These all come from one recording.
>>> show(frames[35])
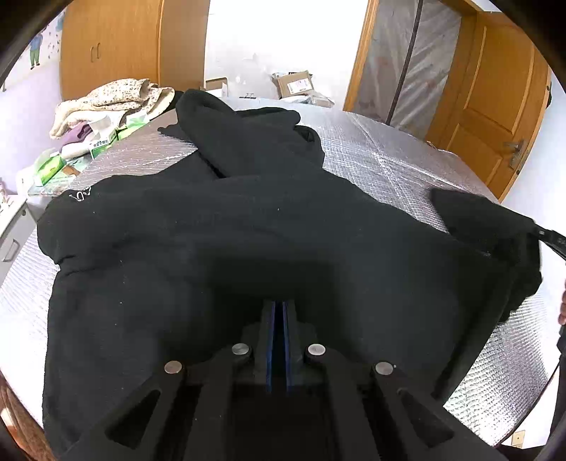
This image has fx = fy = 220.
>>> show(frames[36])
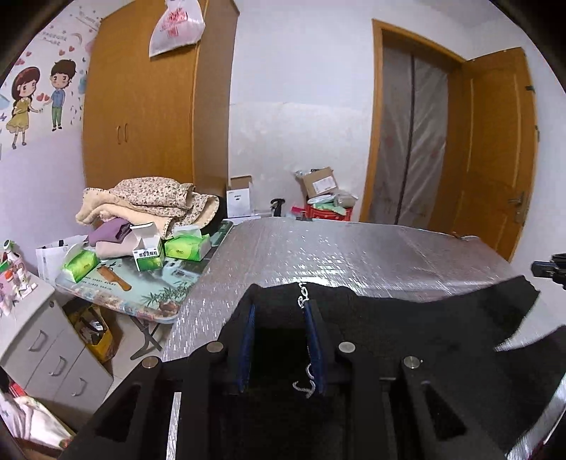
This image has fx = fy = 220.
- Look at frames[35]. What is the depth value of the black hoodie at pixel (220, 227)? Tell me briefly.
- Somewhere near 147 mm.
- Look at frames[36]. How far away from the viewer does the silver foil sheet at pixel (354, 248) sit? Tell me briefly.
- Its depth is about 483 mm.
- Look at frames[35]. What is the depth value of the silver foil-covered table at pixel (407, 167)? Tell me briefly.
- It's about 313 mm away.
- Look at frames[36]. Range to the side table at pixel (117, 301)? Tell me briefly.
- Its depth is about 439 mm.
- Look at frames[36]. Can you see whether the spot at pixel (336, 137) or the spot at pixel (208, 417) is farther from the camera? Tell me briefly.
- The farther one is the spot at pixel (336, 137).
